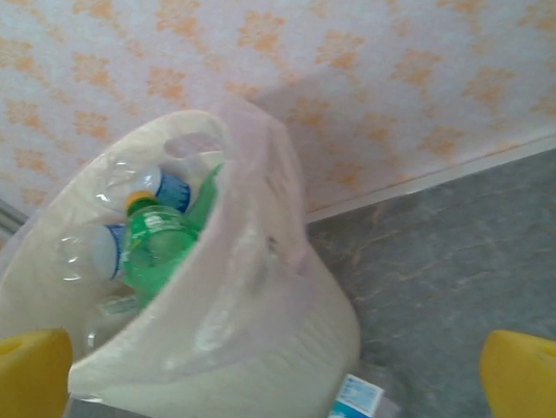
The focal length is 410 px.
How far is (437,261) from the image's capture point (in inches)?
19.46

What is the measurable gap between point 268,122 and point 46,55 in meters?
0.368

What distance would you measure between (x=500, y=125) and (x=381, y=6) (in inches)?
9.24

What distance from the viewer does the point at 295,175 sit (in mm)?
337

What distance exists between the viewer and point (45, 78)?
521 millimetres

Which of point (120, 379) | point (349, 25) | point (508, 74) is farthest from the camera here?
point (508, 74)

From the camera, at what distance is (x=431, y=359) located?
43.2 cm

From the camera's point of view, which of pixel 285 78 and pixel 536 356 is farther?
pixel 285 78

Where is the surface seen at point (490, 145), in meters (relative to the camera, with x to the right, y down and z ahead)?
(0.291, -0.088, 0.554)

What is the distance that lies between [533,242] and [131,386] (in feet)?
1.404

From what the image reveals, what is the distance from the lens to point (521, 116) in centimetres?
52.0

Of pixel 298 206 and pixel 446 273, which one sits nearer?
pixel 298 206

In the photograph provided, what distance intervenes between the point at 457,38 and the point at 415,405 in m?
0.396

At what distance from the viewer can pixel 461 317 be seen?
0.441m

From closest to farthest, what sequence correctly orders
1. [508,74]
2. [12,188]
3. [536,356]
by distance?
[536,356], [508,74], [12,188]

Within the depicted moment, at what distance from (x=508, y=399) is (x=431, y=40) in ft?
1.481

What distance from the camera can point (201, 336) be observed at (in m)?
0.261

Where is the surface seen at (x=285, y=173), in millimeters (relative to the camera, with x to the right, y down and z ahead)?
(6, -29, 332)

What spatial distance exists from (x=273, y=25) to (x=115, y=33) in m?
0.187

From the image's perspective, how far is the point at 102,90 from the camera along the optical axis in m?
0.530

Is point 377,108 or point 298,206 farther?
point 377,108

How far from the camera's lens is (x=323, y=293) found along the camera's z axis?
16.01 inches

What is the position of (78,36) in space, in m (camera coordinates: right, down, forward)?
(-0.238, -0.205, 0.474)
